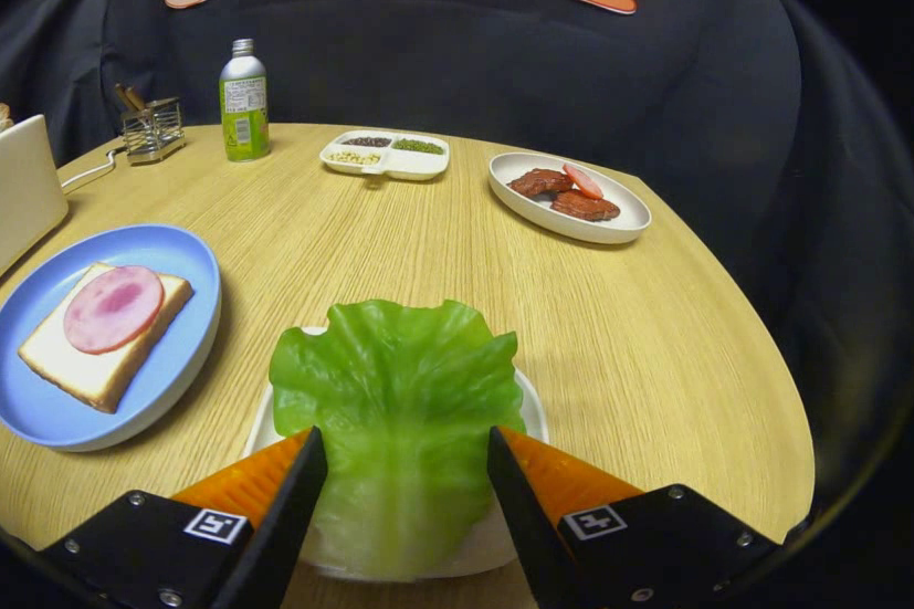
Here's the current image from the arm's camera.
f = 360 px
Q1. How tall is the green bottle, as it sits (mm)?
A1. It's 184 mm tall.

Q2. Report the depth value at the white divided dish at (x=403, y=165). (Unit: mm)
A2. Somewhere near 408 mm.

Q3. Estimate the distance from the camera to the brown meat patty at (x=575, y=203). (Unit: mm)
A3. Close to 364 mm.

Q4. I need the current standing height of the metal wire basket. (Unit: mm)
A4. It's 105 mm tall.

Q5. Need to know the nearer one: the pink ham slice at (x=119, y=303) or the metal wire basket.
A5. I'd say the pink ham slice.

